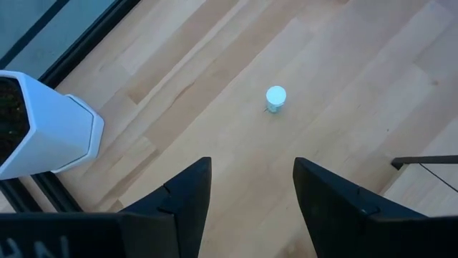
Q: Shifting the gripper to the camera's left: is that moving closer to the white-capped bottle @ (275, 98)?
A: no
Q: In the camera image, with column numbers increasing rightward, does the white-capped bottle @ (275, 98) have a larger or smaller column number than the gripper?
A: larger
